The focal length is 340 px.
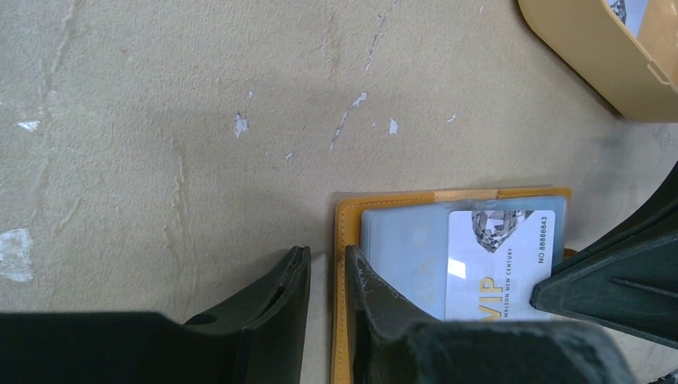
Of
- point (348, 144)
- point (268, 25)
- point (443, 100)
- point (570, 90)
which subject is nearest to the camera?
point (268, 25)

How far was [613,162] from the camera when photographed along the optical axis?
256mm

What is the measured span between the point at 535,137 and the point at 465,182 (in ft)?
0.204

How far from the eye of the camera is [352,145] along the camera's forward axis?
0.512 feet

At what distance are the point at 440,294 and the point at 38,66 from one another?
18.4cm

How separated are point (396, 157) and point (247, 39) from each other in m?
0.084

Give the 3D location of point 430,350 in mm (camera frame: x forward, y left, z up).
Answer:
(31, -8, -14)

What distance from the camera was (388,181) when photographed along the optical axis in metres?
0.168

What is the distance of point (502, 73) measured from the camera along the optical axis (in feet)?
0.626

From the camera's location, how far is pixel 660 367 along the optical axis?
352 millimetres

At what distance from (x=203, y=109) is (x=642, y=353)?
43.6 cm

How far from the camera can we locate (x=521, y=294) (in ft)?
0.620

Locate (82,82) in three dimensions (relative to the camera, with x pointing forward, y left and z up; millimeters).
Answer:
(109, 84, 36)

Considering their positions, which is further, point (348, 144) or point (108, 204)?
point (348, 144)

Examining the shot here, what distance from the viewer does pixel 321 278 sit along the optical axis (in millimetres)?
159

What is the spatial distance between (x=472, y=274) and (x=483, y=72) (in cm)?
10.8

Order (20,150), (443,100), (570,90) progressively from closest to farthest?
1. (20,150)
2. (443,100)
3. (570,90)

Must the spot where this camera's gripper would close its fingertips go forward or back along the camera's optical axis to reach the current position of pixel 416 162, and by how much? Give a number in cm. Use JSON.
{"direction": "forward", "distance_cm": 2.5}

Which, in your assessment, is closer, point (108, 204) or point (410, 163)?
point (108, 204)

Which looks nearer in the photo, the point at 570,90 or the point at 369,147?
the point at 369,147

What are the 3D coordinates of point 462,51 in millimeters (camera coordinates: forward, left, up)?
(176, -61, 74)

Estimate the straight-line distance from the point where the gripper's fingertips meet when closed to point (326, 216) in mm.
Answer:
17

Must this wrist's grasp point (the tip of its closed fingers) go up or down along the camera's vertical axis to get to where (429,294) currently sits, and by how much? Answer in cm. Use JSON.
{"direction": "down", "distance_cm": 2.5}

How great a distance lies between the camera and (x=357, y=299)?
87 mm

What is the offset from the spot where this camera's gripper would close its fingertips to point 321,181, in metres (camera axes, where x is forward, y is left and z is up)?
(0.004, 0.002, 0.031)

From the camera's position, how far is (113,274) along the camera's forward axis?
121 millimetres
